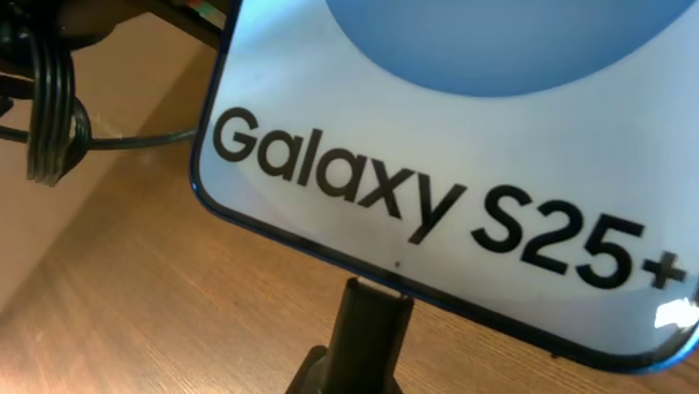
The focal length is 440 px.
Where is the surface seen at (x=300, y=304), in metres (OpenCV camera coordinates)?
(-0.041, 0.091, 0.368)

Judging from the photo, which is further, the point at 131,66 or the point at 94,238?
the point at 131,66

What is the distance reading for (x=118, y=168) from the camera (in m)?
0.70

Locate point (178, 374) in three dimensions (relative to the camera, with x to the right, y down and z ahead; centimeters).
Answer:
(-15.8, 16.4, 39.8)

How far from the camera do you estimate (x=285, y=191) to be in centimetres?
6.7

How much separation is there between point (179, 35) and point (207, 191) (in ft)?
2.34

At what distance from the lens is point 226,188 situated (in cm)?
7.0

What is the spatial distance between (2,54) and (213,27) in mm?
55

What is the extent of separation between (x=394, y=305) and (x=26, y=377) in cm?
64.3

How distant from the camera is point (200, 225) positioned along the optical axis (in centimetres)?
50.2

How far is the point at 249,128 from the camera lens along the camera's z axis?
6.9 cm

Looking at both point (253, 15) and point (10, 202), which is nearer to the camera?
point (253, 15)

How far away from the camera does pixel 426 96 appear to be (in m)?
0.06

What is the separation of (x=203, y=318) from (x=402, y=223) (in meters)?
0.40

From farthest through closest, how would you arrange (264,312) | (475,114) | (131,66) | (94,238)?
(131,66) → (94,238) → (264,312) → (475,114)

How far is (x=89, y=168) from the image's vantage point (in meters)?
0.68

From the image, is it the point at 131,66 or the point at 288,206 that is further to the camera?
the point at 131,66

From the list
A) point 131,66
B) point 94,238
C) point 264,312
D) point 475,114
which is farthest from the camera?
point 131,66

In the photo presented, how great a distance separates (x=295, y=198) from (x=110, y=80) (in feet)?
2.31

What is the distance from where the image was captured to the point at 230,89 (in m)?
0.07

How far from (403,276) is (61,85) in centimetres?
9.4

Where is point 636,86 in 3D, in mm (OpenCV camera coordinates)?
(34, -13, 52)

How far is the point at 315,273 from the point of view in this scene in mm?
376
